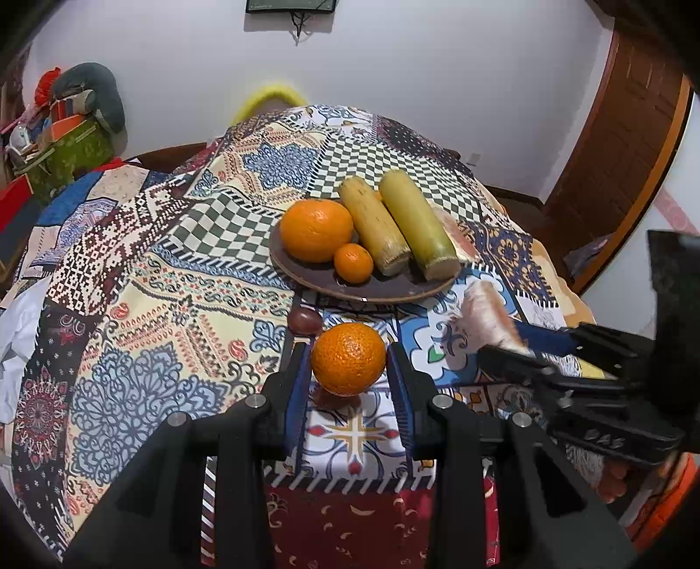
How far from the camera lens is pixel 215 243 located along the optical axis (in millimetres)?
246

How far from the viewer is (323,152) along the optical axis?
418 mm

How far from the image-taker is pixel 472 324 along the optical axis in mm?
159

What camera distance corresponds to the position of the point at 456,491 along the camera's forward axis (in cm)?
4.3

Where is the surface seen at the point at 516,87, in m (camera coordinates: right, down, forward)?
(1.028, -1.206, 1.092)

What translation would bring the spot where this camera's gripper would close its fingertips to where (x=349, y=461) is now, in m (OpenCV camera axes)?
(-0.001, 0.073, 0.006)

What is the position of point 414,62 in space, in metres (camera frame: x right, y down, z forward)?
(0.323, -1.124, 1.006)

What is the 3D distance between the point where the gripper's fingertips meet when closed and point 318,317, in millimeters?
67

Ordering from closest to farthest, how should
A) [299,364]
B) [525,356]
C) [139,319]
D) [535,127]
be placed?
[299,364]
[525,356]
[139,319]
[535,127]

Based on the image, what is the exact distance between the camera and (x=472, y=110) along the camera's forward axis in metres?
1.243

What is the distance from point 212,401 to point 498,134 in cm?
193.4

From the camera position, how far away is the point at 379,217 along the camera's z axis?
0.235 metres

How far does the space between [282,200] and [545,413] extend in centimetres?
34.9

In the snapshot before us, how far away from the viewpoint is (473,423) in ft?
0.211

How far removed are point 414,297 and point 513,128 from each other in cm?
185.6

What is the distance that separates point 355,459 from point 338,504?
0.104 ft

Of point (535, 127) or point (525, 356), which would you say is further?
point (535, 127)

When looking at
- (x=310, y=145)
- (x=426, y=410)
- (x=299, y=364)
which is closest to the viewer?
(x=426, y=410)

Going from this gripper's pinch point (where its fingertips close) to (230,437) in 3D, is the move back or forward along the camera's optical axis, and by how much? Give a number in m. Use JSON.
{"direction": "back", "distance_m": 0.072}

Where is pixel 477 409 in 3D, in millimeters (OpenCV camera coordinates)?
(93, 93, 165)

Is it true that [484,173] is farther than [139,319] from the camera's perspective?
Yes

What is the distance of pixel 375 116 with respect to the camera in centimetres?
55.7

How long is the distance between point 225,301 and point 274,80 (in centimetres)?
130.7

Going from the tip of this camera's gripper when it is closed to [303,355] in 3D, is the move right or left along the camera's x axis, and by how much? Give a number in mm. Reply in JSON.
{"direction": "left", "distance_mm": 20}

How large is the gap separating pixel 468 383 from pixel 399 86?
145.0 cm

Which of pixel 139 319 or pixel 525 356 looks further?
pixel 139 319

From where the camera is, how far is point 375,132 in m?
0.500
